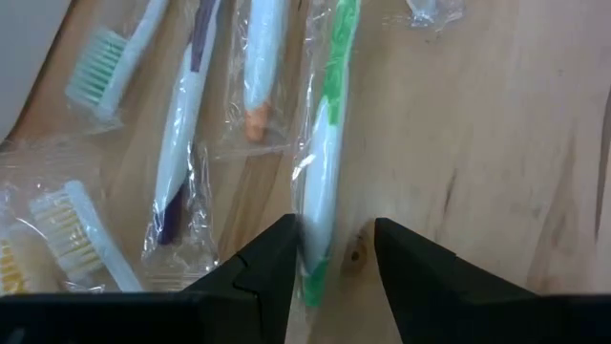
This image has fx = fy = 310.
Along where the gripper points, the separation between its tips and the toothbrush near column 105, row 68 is 1.6 cm.
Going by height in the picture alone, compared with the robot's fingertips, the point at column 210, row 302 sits lower.
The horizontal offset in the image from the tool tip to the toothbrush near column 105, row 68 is 8.1 cm to the left.
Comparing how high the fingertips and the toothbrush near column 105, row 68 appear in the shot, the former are lower.
